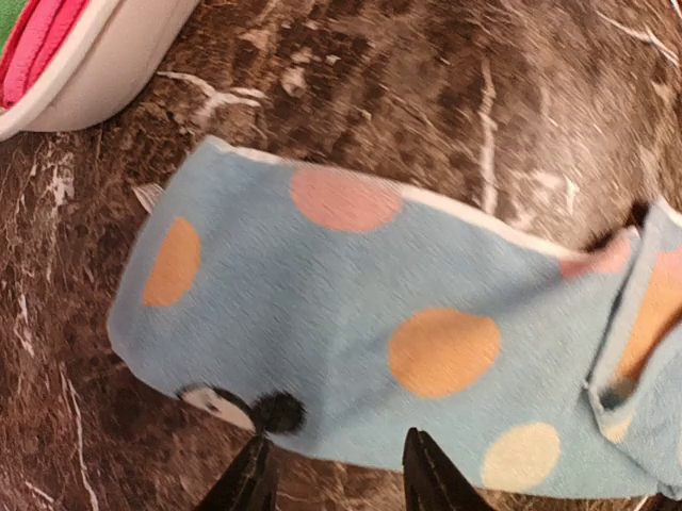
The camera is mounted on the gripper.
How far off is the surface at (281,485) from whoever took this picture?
17.6 cm
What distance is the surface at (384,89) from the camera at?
16.3 cm
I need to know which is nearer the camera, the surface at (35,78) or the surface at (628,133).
The surface at (35,78)
